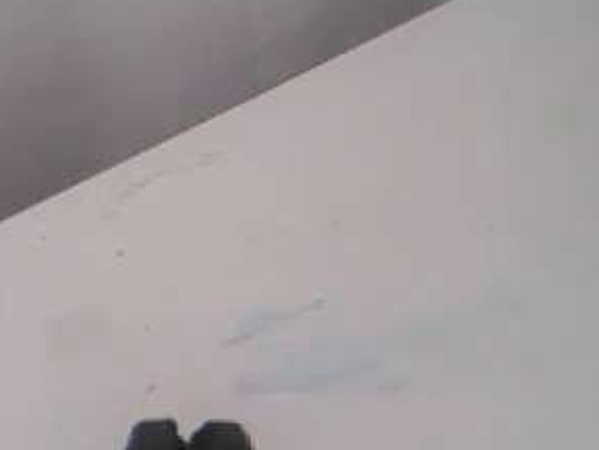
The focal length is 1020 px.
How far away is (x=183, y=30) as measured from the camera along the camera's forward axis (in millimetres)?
647

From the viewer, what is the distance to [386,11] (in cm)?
77.4

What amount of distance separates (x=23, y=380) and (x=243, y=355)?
9.9 cm

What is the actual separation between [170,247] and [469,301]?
151mm

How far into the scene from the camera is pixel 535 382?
0.421 m

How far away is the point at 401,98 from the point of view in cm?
61.1

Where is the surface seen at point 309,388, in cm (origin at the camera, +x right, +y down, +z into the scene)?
(0.4, 6.8, 42.5)

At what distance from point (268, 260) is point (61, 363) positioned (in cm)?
11.3

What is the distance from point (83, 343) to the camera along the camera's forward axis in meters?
0.463

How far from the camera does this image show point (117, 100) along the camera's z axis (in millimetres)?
633

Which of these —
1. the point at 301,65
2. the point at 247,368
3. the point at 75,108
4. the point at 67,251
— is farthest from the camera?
the point at 301,65

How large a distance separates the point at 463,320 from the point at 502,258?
4.8 cm

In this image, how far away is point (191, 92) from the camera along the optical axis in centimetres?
67.3

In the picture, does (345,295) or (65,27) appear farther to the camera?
(65,27)

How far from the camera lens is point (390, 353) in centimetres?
43.8

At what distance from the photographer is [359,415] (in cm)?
41.1

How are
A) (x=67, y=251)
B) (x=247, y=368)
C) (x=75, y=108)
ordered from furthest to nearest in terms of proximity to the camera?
(x=75, y=108)
(x=67, y=251)
(x=247, y=368)

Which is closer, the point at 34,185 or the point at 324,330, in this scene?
the point at 324,330

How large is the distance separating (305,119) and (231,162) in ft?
0.190

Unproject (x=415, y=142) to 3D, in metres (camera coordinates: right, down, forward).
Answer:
(0.063, -0.045, 0.572)

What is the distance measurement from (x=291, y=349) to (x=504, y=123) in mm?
208

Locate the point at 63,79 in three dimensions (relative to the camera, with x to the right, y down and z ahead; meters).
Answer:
(-0.141, -0.087, 0.599)
